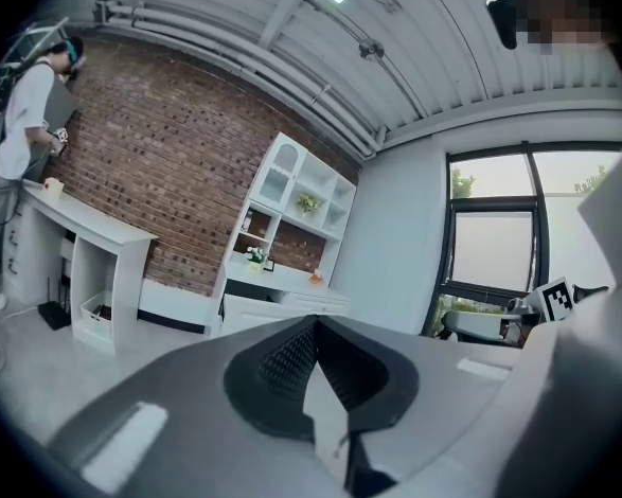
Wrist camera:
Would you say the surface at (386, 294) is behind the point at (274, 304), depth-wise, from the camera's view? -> yep
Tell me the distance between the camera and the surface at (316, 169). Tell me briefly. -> Somewhere near 5 ft.
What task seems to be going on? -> Unclear; perhaps operating or testing a robot
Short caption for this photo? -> Fisheye view of a room with white furniture
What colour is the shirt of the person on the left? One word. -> White
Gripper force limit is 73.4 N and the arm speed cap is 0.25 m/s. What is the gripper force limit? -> The gripper force limit is 73.4 N.
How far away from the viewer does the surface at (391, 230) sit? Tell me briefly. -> The depth is 5 ft.
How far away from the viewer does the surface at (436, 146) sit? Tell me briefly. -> Maybe 4 ft.
